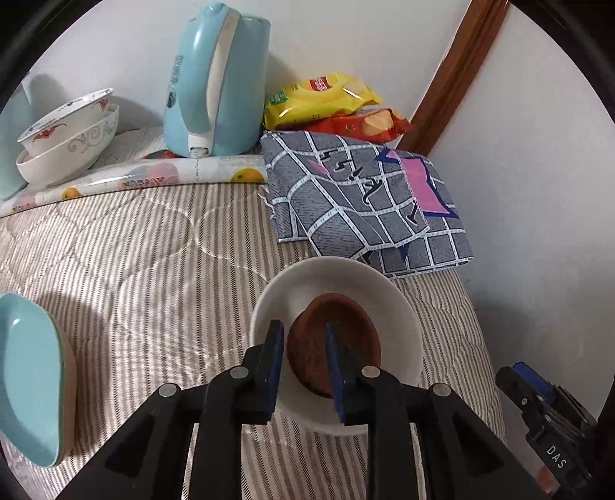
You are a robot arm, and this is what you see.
The additional distance from the camera to the surface at (471, 141), beyond the surface at (239, 376), is 10.2 inches.
The vector from the white bowl seen at (388, 296) to the light blue kettle seen at (215, 85) has a length of 10.8 inches.
Of the folded checked cloth seen at (364, 200) and the white bowl seen at (388, 296), the camera is closer to the white bowl.
Depth comparison of the light blue kettle seen at (215, 85) and the surface at (306, 105): the farther is the surface at (306, 105).
The folded checked cloth seen at (364, 200) and the surface at (239, 376) are 9.0 inches apart.
The image puts the surface at (209, 319) at a depth of 7.0 inches.
In this image, the depth of the surface at (225, 297) is roughly 7.6 inches.
The distance from the surface at (471, 141) to the surface at (304, 173) is 15.5 inches.
